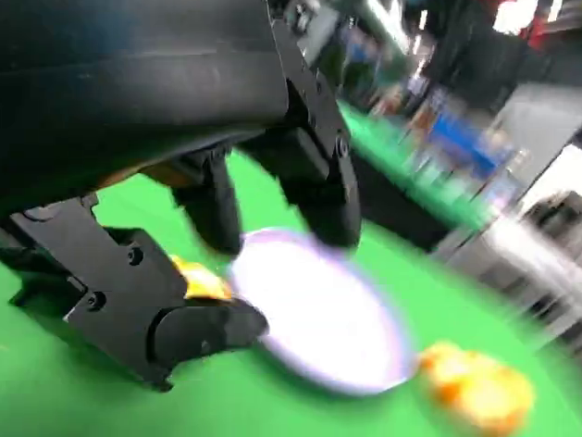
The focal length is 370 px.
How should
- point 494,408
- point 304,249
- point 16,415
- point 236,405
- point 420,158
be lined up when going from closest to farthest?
point 16,415, point 236,405, point 494,408, point 304,249, point 420,158

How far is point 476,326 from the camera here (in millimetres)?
573

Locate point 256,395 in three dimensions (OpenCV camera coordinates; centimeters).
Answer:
(-2.4, 12.5, 25.5)

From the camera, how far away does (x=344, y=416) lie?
0.277 metres

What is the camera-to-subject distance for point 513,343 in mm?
595

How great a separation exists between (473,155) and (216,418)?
1278 mm

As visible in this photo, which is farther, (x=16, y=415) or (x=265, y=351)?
(x=265, y=351)

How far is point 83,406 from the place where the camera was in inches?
7.48

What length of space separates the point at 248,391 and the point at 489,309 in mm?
576

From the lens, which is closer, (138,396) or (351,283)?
(138,396)

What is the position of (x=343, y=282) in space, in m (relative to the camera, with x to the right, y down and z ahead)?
(0.065, 0.079, 0.447)

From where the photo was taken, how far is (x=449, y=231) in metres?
1.234

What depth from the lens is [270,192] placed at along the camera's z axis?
60.5cm

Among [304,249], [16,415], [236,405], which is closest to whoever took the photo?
[16,415]

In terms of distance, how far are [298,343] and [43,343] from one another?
18.7 cm

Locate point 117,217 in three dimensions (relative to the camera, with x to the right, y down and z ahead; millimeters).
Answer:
(-156, -1, 328)

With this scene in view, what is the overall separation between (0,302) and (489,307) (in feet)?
2.387

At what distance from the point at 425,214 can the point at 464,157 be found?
0.248m

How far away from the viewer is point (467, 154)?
4.117ft

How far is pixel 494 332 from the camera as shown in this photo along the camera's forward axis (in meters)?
0.584

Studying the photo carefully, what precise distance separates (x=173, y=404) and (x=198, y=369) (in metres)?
0.033

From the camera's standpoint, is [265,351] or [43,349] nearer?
[43,349]

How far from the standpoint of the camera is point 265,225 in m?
0.485
